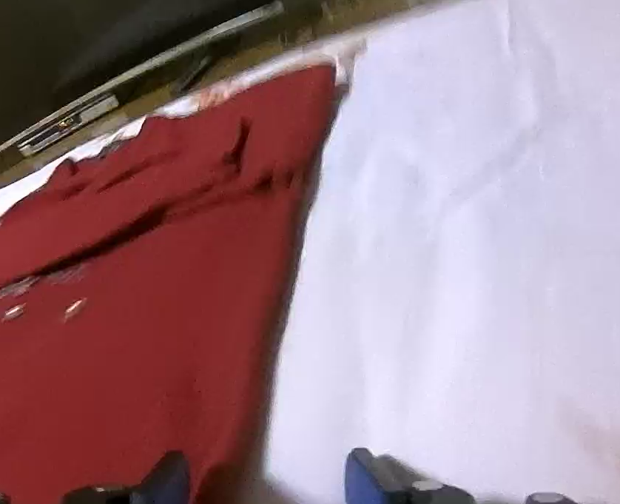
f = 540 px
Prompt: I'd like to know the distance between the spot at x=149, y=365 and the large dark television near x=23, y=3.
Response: Approx. 101.1 centimeters

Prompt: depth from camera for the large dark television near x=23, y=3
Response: Approx. 91.5 centimeters

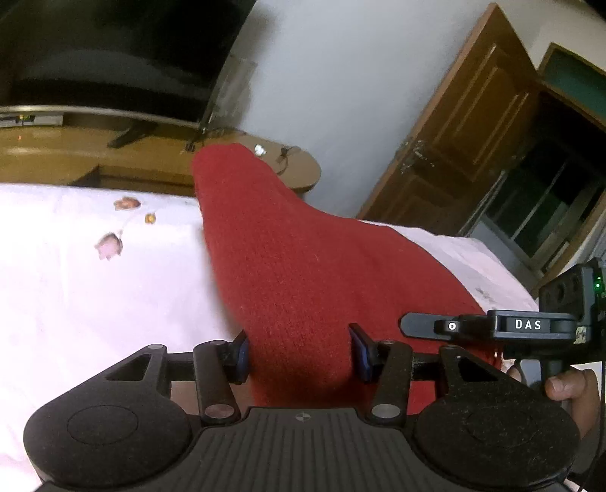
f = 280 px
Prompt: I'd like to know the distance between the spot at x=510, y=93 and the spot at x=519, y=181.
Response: Approx. 159.4 centimeters

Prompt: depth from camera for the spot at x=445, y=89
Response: Approx. 102.9 centimeters

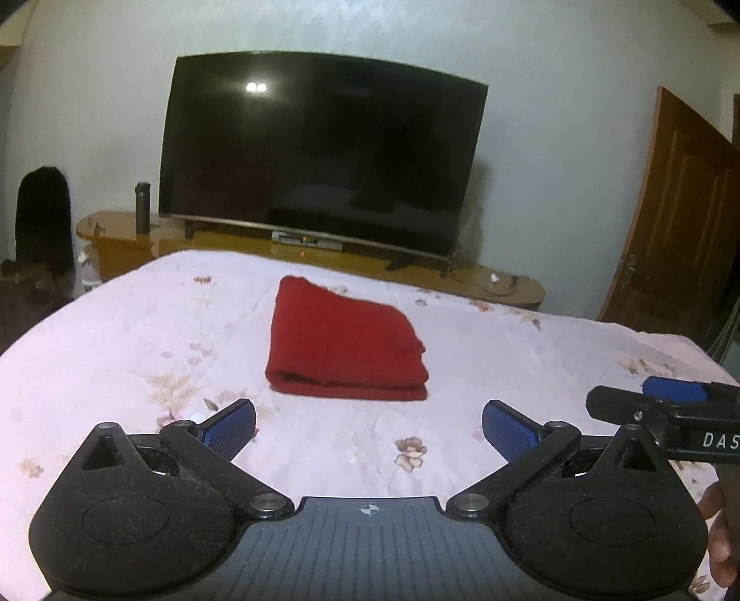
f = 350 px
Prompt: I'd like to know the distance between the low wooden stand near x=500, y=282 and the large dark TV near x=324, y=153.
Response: Approx. 86.1 centimeters

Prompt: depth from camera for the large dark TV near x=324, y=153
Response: Approx. 114.1 centimeters

